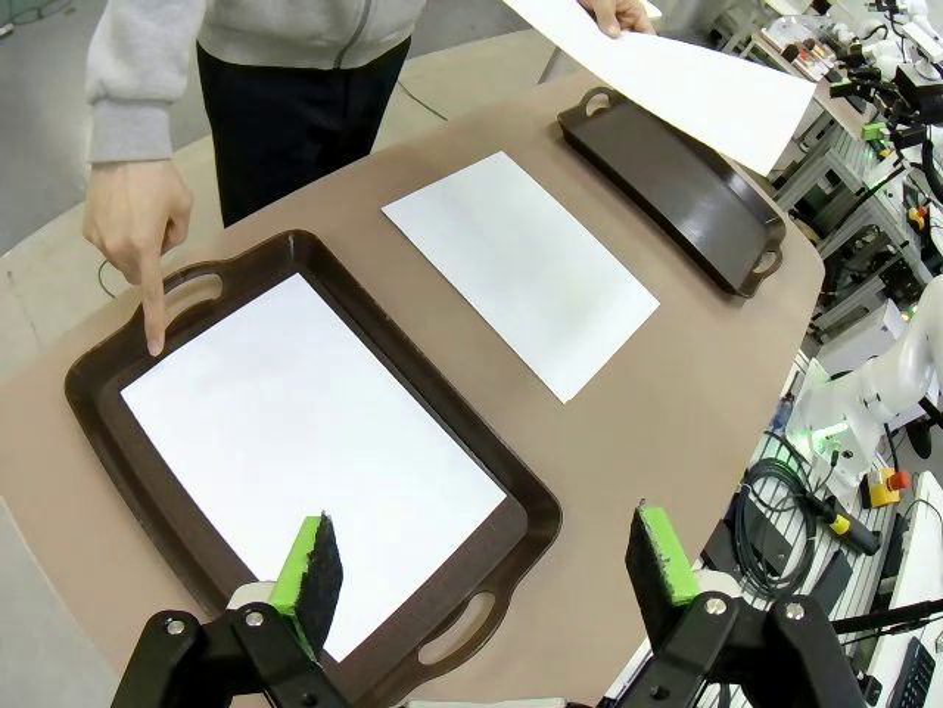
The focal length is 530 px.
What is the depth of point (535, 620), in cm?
43.3
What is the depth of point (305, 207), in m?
0.55
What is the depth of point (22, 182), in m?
1.35
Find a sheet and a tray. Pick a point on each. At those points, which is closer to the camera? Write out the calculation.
Sheet: at (525, 264), depth ≈ 61.0 cm
Tray: at (385, 670), depth ≈ 37.5 cm
Comparison: 37.5 < 61.0
Answer: tray
